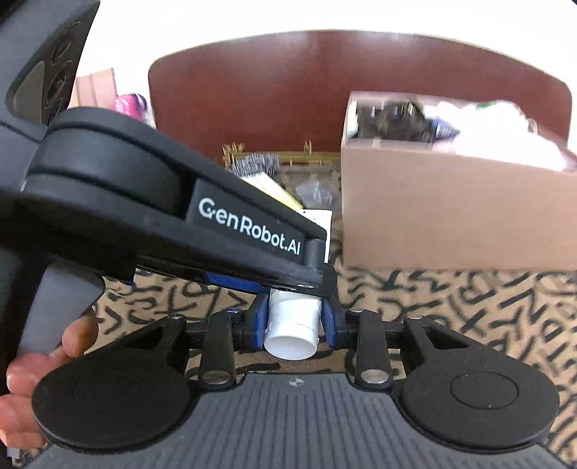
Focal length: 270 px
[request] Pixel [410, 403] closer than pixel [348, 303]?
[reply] yes
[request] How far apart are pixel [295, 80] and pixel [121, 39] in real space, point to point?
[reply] Looks like 43.0 centimetres.
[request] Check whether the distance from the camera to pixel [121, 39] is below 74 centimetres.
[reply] yes
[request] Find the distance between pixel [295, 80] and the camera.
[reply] The camera is 39.4 centimetres from pixel [295, 80].
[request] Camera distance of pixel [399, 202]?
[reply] 19.5 centimetres.
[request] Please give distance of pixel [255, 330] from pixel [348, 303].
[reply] Somewhere around 12.6 centimetres.
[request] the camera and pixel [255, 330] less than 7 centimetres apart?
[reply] no
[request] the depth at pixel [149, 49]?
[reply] It's 39.9 centimetres away.
